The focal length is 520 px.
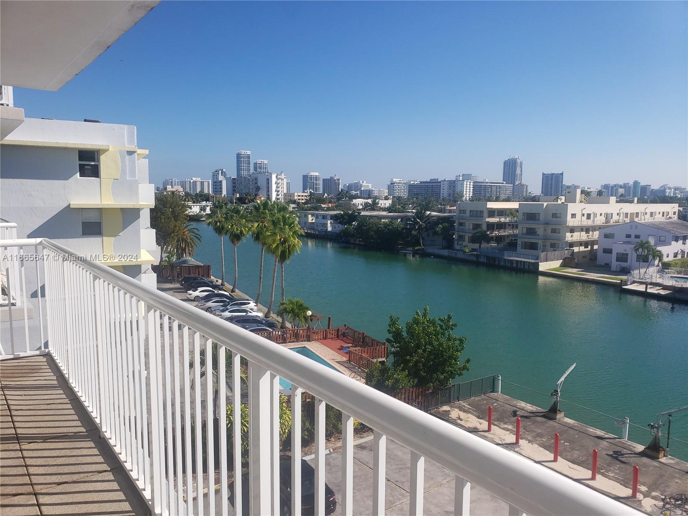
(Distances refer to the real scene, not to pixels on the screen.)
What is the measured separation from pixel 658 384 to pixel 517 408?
762 cm

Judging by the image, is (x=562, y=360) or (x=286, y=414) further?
(x=562, y=360)

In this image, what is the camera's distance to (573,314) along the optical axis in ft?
95.9

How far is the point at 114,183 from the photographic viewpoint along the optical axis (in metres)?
16.4

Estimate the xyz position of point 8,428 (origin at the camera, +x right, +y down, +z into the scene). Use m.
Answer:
(-1.57, 0.80, 2.45)

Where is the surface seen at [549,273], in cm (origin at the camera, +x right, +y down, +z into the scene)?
(1657, 123, 4216)

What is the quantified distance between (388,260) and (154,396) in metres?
48.4

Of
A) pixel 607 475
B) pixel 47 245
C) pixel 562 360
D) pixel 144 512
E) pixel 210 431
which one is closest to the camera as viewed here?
pixel 210 431

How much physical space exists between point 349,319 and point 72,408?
24.2 m

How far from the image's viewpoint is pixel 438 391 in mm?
15492

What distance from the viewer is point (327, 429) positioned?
404 centimetres

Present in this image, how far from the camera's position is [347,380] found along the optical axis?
0.84 m

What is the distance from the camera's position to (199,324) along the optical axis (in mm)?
1365

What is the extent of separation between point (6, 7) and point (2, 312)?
256cm

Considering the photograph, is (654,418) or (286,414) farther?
(654,418)

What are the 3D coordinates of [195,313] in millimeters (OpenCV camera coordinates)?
(-396, 147, 1391)

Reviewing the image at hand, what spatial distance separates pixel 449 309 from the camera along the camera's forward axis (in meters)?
30.0

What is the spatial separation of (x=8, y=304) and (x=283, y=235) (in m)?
20.3

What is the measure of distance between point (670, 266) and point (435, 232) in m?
22.7

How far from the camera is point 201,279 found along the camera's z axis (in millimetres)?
31125

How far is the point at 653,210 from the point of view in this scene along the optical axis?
5409 centimetres

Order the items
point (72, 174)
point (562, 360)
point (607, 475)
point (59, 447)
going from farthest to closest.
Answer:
1. point (562, 360)
2. point (72, 174)
3. point (607, 475)
4. point (59, 447)

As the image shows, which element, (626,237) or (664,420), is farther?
(626,237)
